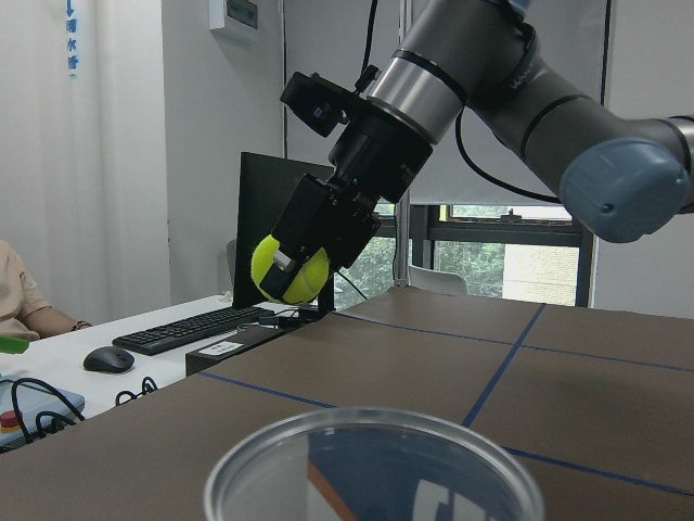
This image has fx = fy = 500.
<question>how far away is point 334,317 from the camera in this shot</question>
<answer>Close to 108.7 cm.</answer>
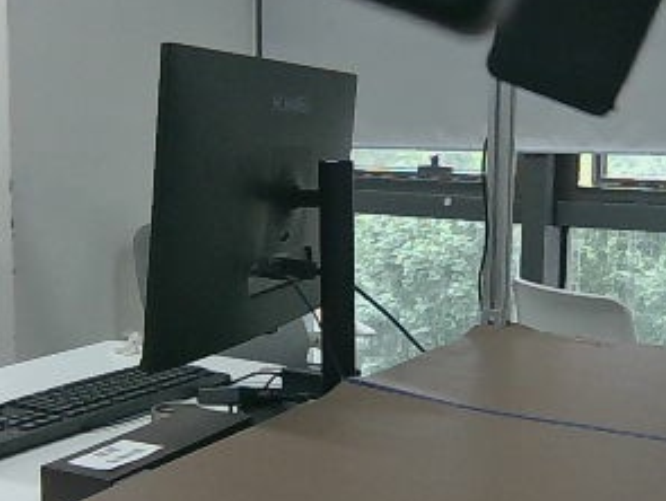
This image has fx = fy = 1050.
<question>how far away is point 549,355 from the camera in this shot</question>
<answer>Close to 124.8 cm.</answer>
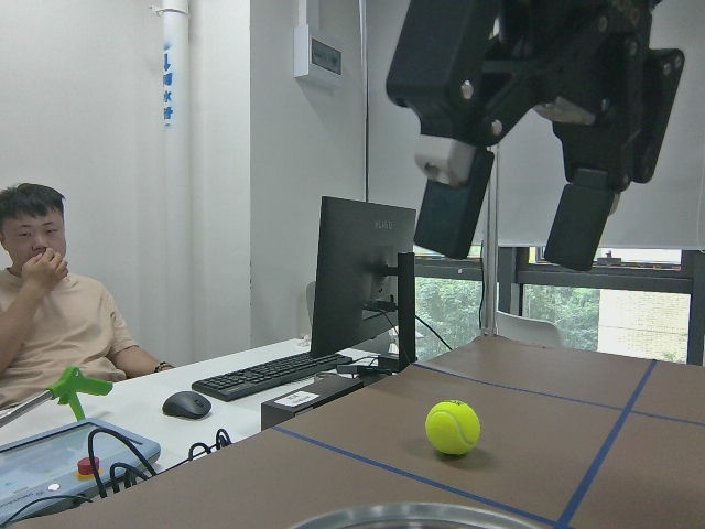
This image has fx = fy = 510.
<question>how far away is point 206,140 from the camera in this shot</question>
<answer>Close to 248.6 cm.</answer>
